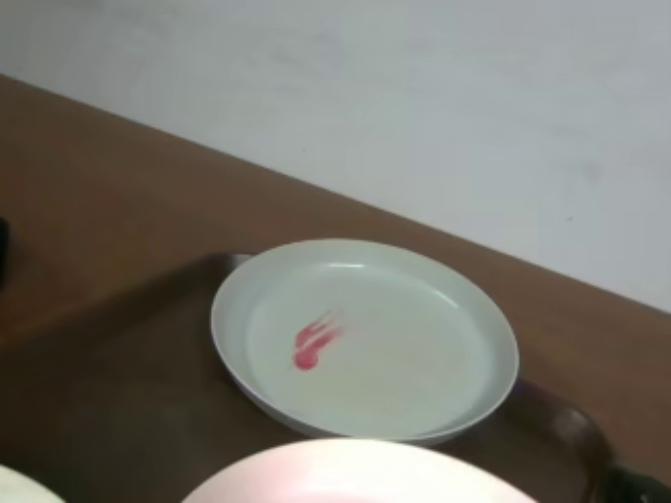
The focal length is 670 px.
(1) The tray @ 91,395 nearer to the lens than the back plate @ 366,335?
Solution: yes
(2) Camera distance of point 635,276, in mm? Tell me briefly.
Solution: Point 635,276 is at a depth of 604 millimetres.
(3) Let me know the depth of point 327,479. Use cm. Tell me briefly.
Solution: The distance from the camera to point 327,479 is 32.0 centimetres.
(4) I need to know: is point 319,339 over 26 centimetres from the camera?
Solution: yes
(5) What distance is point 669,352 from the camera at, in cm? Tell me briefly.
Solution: The camera sees point 669,352 at a depth of 53.7 centimetres.
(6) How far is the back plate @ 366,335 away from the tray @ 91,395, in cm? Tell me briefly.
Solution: From the back plate @ 366,335 to the tray @ 91,395 it is 17.8 centimetres.
